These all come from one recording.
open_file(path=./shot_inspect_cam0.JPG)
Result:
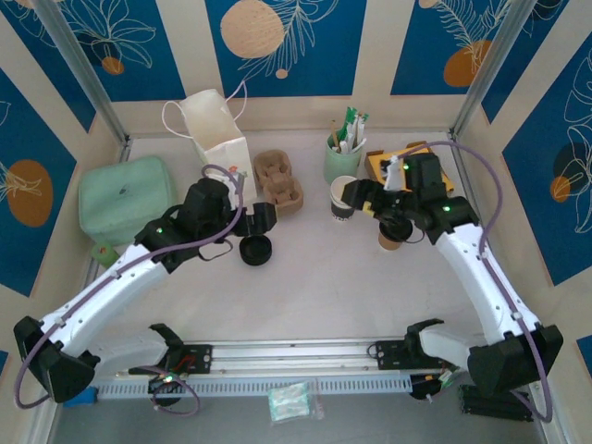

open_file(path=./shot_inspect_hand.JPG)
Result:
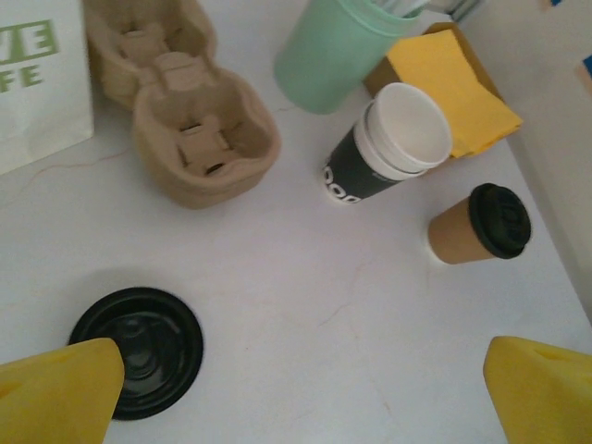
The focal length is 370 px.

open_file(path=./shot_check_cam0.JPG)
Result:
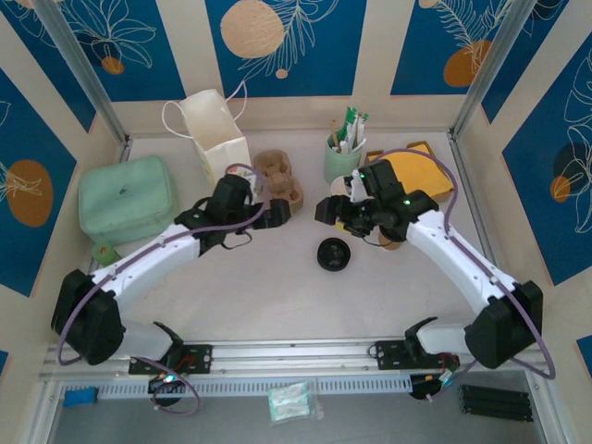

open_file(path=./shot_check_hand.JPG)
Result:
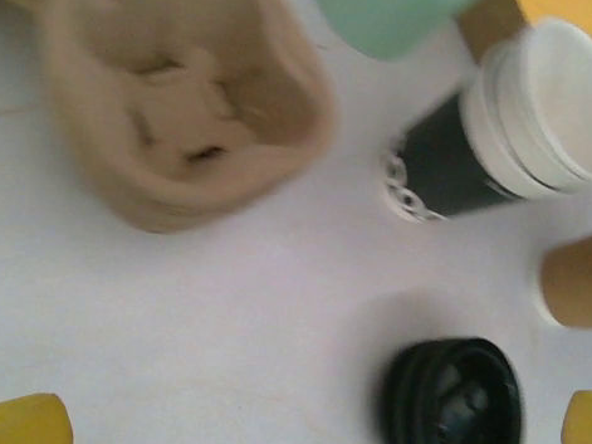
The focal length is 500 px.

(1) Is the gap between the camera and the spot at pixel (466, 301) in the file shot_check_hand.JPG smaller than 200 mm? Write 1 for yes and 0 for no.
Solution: 0
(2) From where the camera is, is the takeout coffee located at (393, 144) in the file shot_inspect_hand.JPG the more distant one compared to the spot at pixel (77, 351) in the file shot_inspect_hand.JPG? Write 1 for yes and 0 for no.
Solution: 1
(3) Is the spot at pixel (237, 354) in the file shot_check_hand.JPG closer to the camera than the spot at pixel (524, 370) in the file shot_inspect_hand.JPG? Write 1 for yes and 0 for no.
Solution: 0
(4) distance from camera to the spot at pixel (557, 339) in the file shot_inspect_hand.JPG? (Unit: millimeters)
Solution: 528 mm
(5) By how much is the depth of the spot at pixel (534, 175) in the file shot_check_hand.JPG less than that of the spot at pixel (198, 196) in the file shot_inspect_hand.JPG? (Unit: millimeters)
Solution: 43 mm
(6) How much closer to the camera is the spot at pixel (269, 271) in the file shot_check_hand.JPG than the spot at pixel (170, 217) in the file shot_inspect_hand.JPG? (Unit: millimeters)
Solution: 56 mm
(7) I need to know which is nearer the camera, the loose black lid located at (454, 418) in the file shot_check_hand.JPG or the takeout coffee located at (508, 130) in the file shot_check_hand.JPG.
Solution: the takeout coffee
